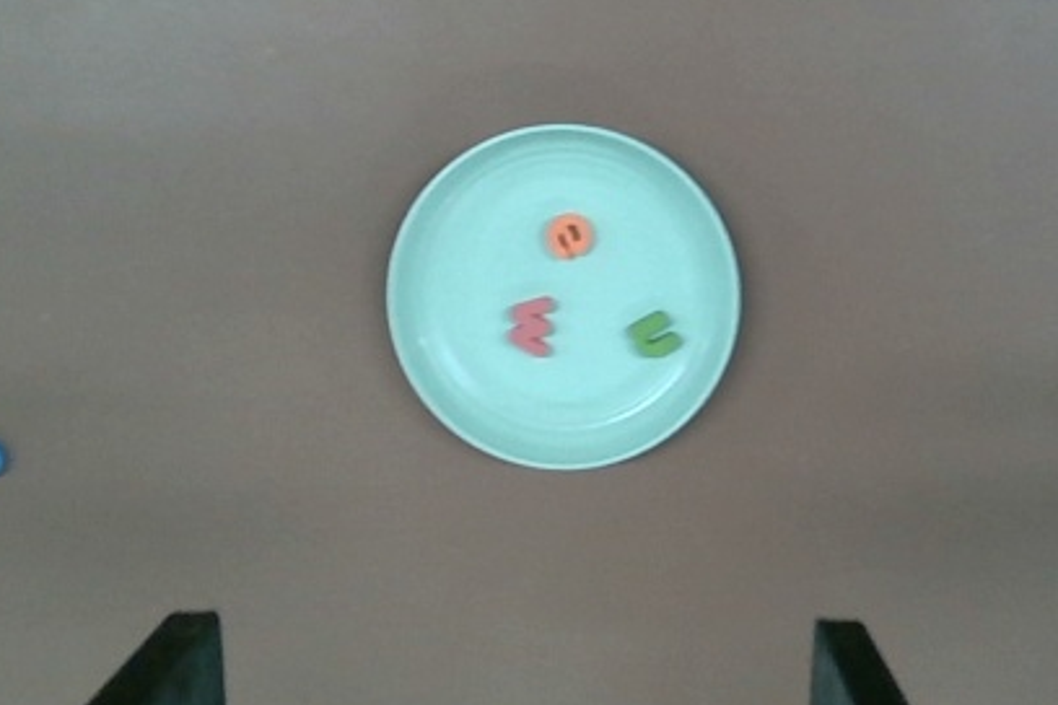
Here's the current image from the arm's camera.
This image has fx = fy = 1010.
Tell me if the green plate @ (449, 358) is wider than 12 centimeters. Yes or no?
Yes.
